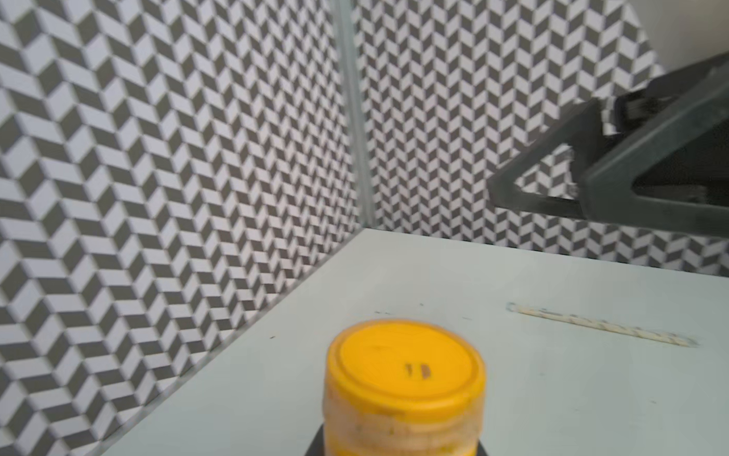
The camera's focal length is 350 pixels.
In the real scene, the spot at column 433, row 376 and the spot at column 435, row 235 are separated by 0.72 meters, point to point.
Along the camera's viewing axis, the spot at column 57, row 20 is 0.34 meters out.
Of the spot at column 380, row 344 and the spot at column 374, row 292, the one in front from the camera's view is the spot at column 380, row 344.
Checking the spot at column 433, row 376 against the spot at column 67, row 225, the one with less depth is the spot at column 433, row 376.
